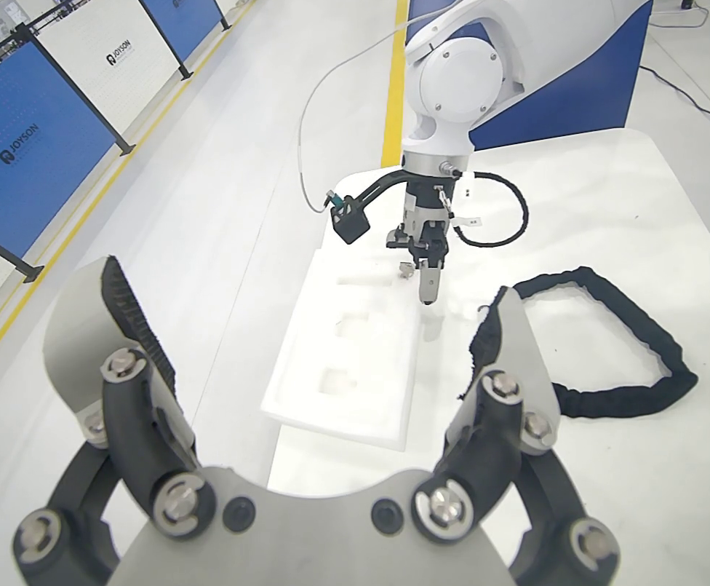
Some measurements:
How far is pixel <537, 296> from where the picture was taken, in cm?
It's roughly 52.1 cm from the lens.
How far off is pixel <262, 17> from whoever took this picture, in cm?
Around 407.1 cm.
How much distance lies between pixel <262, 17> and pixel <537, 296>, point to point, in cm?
Straight line: 522.2 cm.
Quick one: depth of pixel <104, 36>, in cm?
I'd say 270.9 cm.
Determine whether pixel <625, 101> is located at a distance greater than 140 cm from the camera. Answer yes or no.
No.
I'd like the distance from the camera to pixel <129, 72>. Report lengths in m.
Roughly 2.992 m from the viewpoint.
